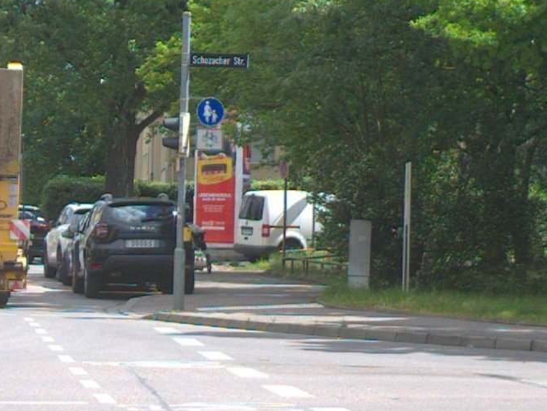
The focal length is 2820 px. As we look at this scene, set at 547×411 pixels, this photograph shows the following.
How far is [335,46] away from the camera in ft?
146

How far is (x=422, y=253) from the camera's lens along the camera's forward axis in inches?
1747

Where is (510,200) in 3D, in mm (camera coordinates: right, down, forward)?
(3689, -76, 44321)

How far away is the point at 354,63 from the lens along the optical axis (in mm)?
42930

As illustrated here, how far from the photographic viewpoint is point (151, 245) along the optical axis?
45.4m

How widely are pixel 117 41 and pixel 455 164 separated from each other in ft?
112

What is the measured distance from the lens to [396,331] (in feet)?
107

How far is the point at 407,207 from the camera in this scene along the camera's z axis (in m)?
43.3

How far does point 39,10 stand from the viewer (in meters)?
76.3

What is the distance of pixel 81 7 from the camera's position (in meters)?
76.9

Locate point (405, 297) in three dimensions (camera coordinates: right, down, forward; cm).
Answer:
(186, 129, 3992)

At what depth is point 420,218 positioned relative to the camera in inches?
1721

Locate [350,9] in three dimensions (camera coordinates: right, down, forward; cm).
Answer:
(110, -278, 4029)
